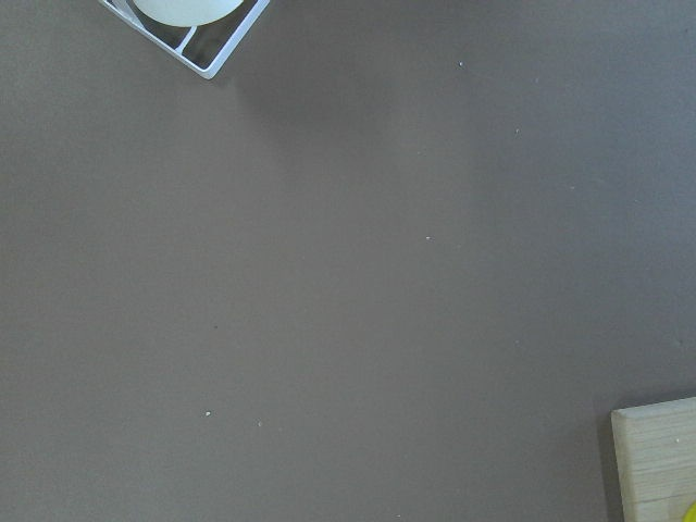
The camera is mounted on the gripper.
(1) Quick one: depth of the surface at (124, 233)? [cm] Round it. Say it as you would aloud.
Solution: Thirty-six centimetres
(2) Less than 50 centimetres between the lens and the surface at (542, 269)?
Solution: Yes
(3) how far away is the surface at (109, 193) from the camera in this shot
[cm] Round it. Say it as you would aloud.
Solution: Thirty-six centimetres
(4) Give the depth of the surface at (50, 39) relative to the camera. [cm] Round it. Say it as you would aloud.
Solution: Thirty-six centimetres
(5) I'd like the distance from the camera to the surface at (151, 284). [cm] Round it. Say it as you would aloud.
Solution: Thirty-six centimetres
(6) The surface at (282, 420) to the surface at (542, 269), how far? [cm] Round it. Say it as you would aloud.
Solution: Twenty-two centimetres
